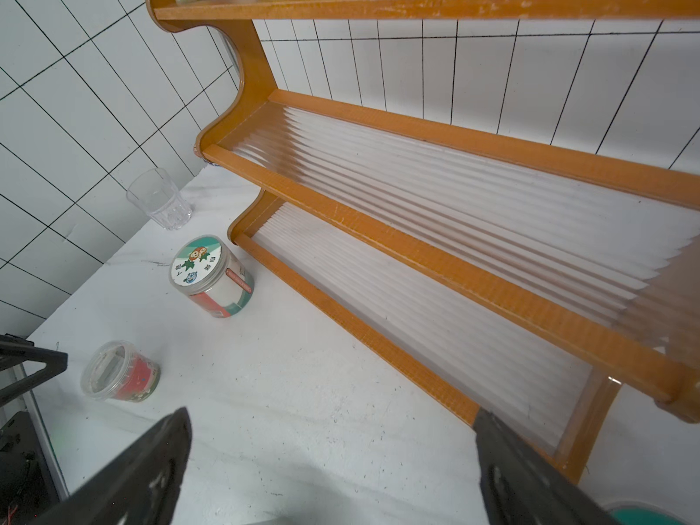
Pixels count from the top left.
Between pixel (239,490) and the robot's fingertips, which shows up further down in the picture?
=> Pixel (239,490).
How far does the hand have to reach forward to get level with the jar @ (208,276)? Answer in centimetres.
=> 26.9 cm.
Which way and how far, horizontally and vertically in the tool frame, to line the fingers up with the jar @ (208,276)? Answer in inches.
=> 6.3 in to the left, 3.8 in down.
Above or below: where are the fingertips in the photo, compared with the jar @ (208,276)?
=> Below.
